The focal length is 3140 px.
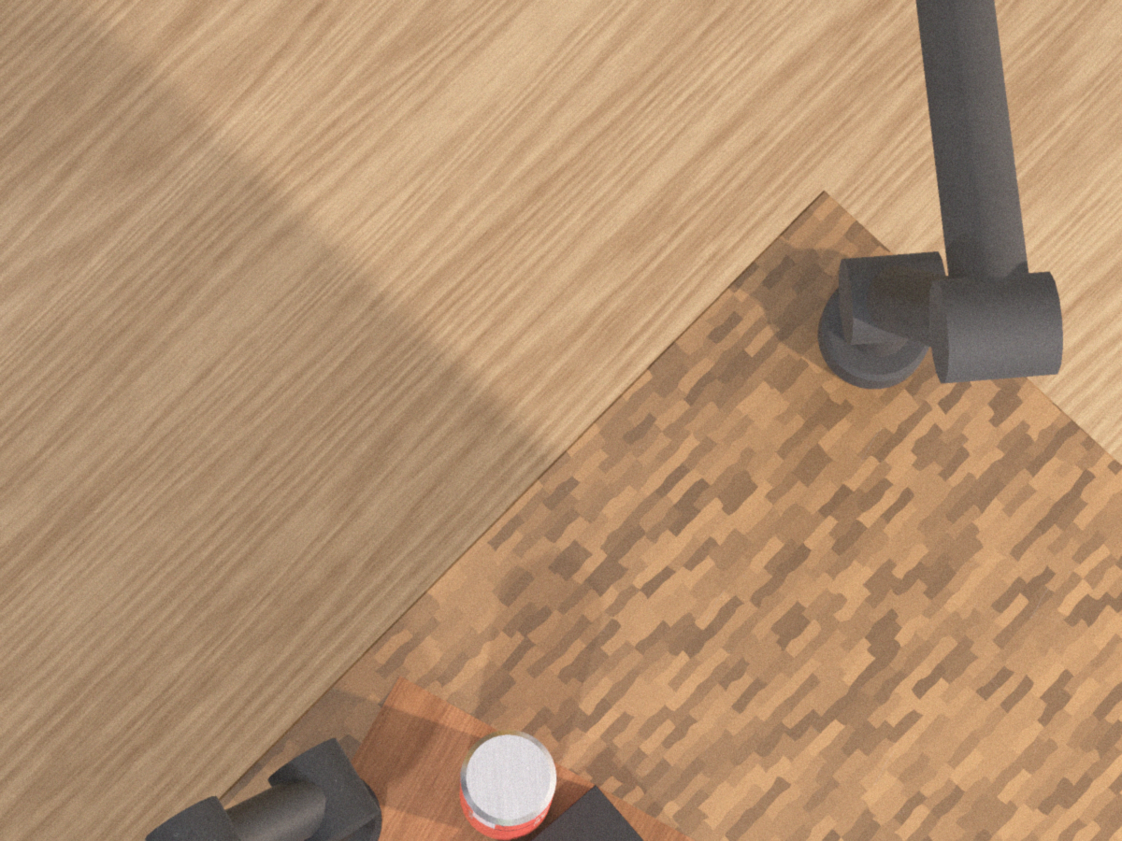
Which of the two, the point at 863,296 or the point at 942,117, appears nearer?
the point at 942,117

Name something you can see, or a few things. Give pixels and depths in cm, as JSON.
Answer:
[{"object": "can", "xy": [507, 784], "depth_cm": 214.9}]

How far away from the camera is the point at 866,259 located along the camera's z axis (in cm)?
222.9

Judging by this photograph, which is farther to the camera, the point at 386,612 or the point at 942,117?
the point at 386,612

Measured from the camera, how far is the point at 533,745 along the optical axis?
2.16m

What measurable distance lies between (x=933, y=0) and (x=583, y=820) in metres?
0.66

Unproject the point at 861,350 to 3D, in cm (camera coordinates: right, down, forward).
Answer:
(22.1, -5.1, 231.2)

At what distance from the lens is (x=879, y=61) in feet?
10.71

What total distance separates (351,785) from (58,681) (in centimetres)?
110.3

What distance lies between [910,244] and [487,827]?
3.952ft

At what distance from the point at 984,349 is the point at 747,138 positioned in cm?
142.0

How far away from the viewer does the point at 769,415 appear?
233.8 centimetres

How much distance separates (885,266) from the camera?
221.9 cm

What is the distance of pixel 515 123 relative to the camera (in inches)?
127.43

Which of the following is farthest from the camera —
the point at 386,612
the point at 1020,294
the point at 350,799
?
the point at 386,612

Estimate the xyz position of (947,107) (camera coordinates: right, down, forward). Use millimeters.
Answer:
(234, -189, 1898)

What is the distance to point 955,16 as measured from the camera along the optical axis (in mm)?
1911

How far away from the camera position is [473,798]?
2147mm
